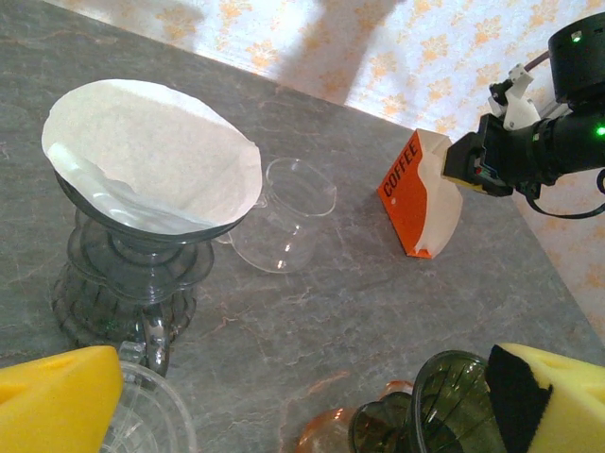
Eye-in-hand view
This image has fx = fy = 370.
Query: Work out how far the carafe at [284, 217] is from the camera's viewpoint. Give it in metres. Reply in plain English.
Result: The distance between the lens and the carafe at [284, 217] is 0.467 metres.
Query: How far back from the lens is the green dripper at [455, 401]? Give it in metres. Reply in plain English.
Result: The green dripper at [455, 401] lies at roughly 0.245 metres from the camera.
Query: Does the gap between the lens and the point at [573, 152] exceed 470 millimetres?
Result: No.
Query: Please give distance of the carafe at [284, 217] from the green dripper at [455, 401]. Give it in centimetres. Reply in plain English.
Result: The Euclidean distance from the carafe at [284, 217] to the green dripper at [455, 401] measures 28.4 centimetres.
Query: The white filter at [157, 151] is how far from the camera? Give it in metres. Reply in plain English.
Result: Looking through the camera, the white filter at [157, 151] is about 0.224 metres away.
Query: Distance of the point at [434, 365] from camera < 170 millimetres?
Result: No.
